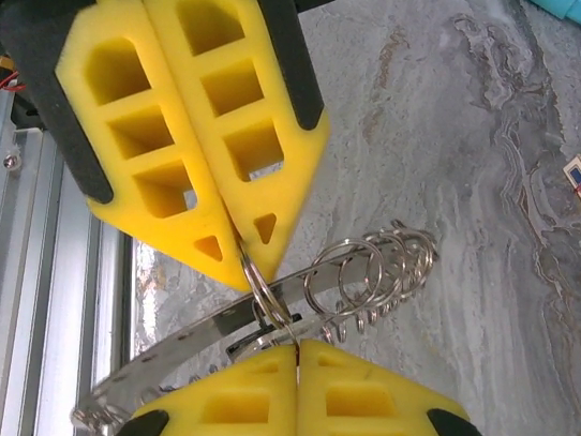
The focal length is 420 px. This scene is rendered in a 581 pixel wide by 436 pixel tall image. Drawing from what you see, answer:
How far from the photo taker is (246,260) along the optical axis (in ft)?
0.29

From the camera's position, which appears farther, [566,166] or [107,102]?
[566,166]

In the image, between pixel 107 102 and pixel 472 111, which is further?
pixel 472 111

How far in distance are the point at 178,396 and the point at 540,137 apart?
32.0 centimetres

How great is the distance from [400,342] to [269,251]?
18.1 cm

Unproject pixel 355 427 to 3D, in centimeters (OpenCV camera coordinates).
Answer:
(0.9, 3.0, 6.0)

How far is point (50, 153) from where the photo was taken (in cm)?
30.1

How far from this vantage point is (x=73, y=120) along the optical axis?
7.9cm

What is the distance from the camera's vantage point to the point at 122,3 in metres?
0.07

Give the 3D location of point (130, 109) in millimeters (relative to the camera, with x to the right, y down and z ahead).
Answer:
(-30, -20, 78)

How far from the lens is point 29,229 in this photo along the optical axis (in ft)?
0.91

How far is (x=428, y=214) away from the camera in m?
0.28

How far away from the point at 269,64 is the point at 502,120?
285mm

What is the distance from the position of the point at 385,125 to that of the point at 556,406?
0.20 meters

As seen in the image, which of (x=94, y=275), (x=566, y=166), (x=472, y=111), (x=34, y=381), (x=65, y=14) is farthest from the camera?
(x=472, y=111)

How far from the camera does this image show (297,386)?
0.237 feet

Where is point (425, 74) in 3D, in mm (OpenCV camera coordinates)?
(107, -114, 328)

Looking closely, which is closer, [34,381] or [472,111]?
[34,381]

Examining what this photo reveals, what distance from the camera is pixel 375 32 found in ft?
1.14

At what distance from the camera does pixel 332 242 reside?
0.27m

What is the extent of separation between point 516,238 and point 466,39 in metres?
0.18

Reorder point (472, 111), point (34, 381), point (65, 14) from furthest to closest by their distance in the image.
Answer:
point (472, 111), point (34, 381), point (65, 14)

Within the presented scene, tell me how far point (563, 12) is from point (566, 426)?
12.43 inches
